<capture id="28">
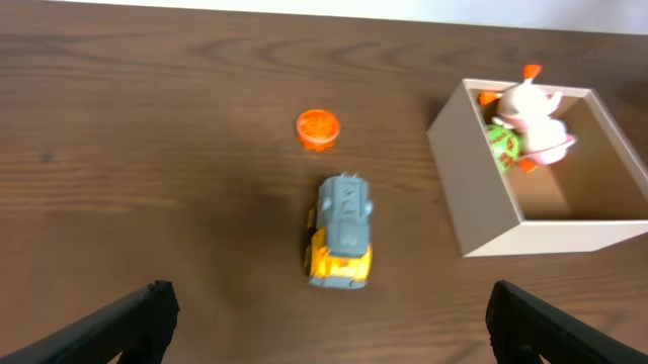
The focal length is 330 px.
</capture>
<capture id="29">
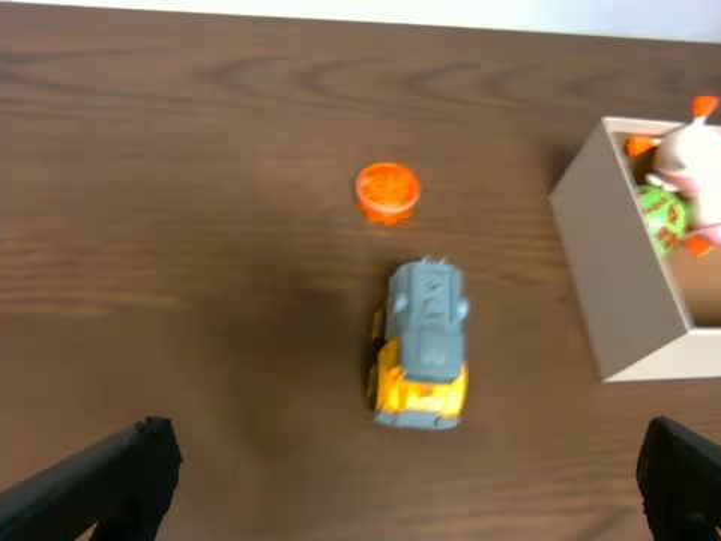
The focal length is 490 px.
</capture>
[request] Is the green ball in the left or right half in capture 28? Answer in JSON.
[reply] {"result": "right"}
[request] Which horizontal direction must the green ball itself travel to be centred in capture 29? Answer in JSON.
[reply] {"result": "left"}
